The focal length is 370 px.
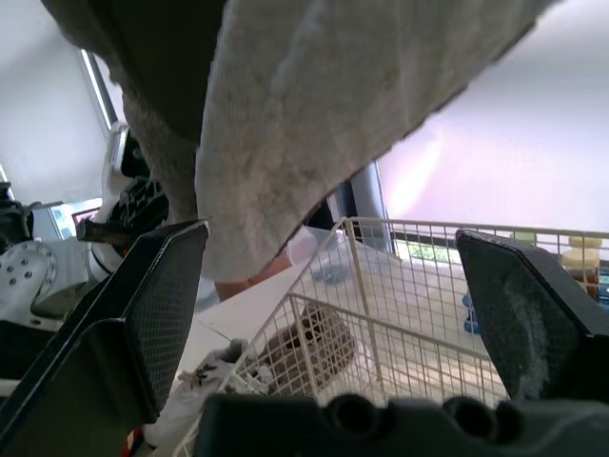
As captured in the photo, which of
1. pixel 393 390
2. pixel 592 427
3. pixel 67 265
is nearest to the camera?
pixel 592 427

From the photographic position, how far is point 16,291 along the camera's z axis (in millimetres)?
269

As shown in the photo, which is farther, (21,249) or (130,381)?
(21,249)

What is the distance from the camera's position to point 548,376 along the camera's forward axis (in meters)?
0.065

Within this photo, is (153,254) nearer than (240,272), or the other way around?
(153,254)

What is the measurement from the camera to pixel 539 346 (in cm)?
6.7

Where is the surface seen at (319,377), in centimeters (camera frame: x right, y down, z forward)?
(1.4, 15.5, 38.3)

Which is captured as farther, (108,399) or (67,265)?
(67,265)

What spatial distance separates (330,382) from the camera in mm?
391

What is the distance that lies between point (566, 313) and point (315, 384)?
0.343 m

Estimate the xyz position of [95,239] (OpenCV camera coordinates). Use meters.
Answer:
(-0.125, 0.007, 0.219)

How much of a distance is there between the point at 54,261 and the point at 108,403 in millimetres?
263

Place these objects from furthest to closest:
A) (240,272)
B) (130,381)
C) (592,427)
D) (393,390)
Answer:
(393,390), (240,272), (130,381), (592,427)

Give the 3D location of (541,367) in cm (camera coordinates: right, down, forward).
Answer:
(4.3, 2.6, 6.7)

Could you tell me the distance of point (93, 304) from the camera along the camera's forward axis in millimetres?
62

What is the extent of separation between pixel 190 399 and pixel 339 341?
20.1 cm

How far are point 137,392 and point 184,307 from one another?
21 millimetres

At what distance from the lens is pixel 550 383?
0.064m

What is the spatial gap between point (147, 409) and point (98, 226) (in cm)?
18.0

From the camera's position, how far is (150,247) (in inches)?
3.01

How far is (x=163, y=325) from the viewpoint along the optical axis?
72 millimetres

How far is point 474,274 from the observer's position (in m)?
0.096

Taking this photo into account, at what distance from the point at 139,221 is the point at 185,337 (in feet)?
0.546
